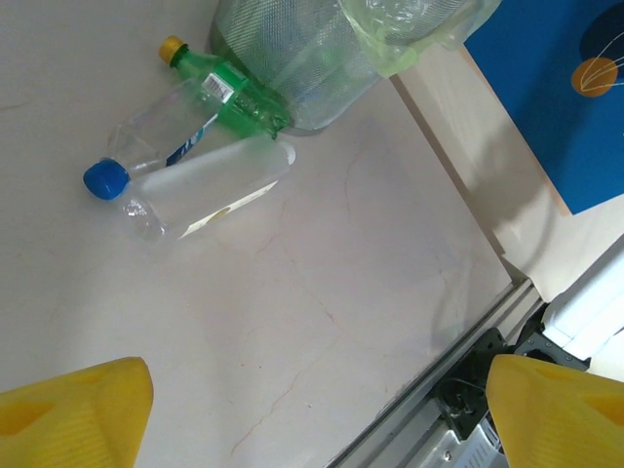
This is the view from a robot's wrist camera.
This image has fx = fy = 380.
fingertip centering move for the green bottle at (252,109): left: 74mm, then up: 9mm
hand lateral shift for the blue cap: left: 174mm
